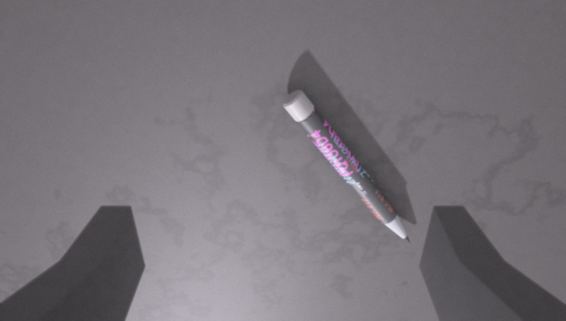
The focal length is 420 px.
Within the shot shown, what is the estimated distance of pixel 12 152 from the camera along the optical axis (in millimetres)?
240

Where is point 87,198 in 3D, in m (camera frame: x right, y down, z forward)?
(-0.119, 0.023, 0.257)

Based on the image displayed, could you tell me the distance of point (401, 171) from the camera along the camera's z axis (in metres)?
0.24

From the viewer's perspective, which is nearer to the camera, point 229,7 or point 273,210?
point 229,7

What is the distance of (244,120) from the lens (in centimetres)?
22.8

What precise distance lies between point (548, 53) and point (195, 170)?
0.19 metres

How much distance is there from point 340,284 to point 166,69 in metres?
0.18

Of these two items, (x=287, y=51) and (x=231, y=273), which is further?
(x=231, y=273)

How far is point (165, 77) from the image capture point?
21.5cm

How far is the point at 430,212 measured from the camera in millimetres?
260

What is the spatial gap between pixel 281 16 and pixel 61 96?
0.402 feet

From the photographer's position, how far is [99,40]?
20.6cm

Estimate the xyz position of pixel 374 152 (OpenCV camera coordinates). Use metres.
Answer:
(0.051, -0.004, 0.238)

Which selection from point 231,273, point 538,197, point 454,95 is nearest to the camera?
point 454,95

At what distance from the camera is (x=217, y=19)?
0.655 ft

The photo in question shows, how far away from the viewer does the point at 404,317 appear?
31.3cm

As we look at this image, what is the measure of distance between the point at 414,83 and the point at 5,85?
211mm
